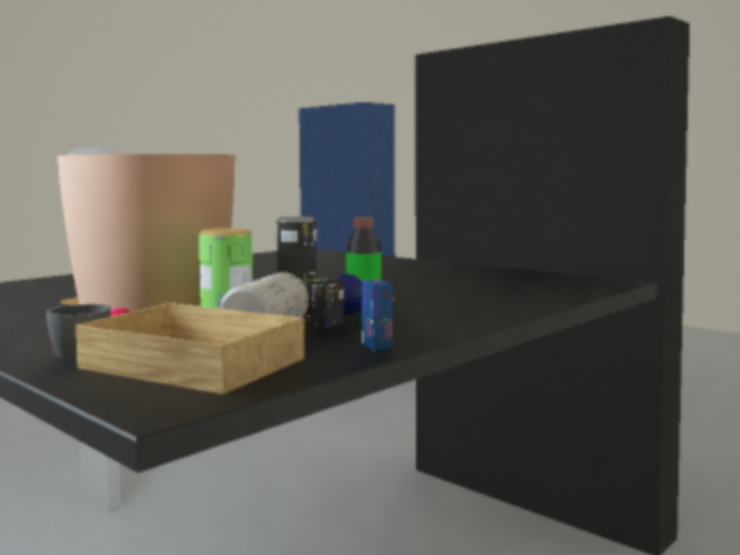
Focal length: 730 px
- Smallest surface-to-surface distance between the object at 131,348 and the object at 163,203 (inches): 4.9
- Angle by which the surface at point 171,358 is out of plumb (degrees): 0
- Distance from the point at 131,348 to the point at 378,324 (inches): 10.4
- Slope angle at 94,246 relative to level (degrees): 83
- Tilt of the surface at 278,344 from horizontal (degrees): 90
